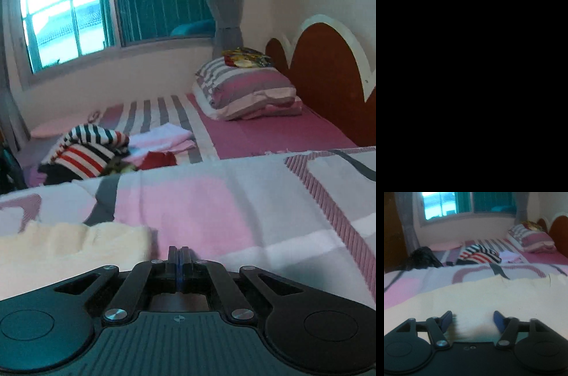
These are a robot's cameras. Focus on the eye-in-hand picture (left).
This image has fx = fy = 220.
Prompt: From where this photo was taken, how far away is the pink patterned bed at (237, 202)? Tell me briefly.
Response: Depth: 20.6 centimetres.

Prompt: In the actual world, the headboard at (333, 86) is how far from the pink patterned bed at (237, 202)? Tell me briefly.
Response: Close to 108.0 centimetres.

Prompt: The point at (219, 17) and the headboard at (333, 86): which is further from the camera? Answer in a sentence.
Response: The point at (219, 17) is further away.

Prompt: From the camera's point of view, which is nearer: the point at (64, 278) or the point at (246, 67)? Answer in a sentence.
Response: Pretty sure it's the point at (64, 278).

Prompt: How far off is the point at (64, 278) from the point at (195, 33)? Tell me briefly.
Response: About 174.5 centimetres apart.

